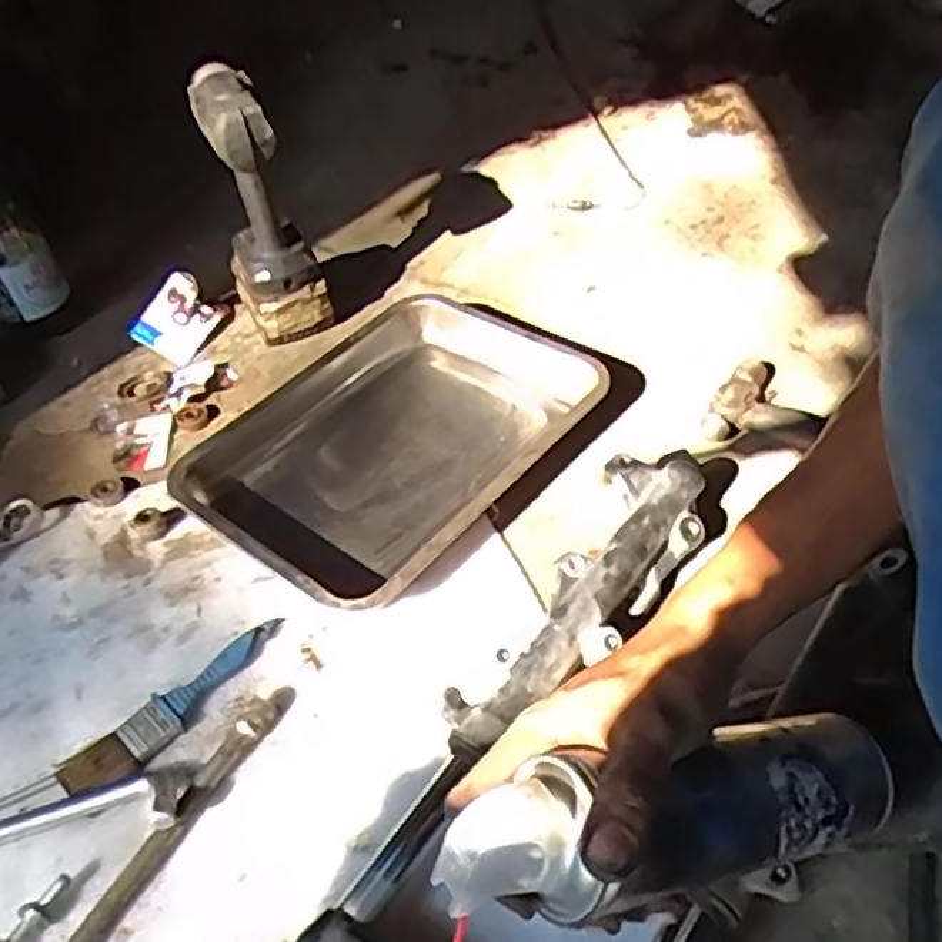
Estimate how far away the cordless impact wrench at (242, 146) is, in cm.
88.7
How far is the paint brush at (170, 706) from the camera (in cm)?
65.5
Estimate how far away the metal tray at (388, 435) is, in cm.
81.2
